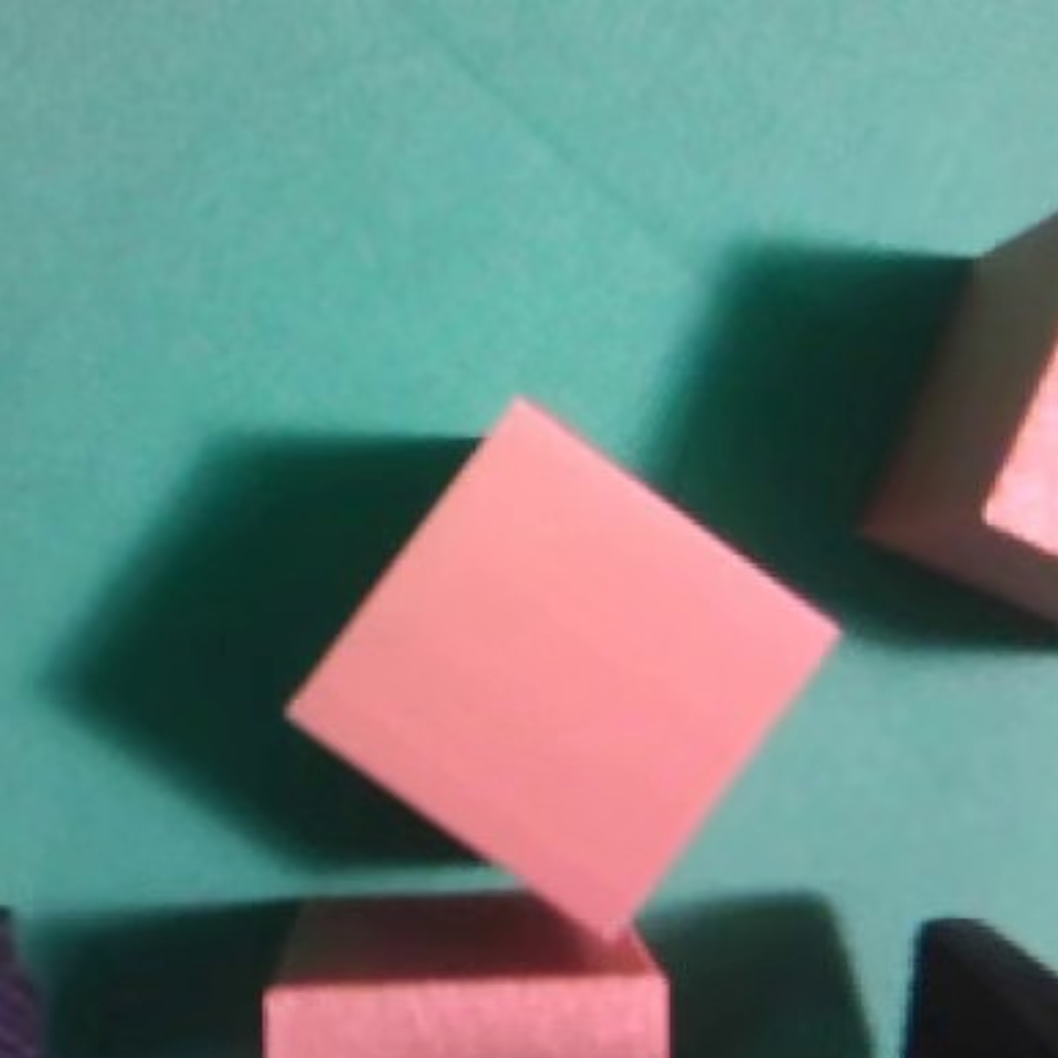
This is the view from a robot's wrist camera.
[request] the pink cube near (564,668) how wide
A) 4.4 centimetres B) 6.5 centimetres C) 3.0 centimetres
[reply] C
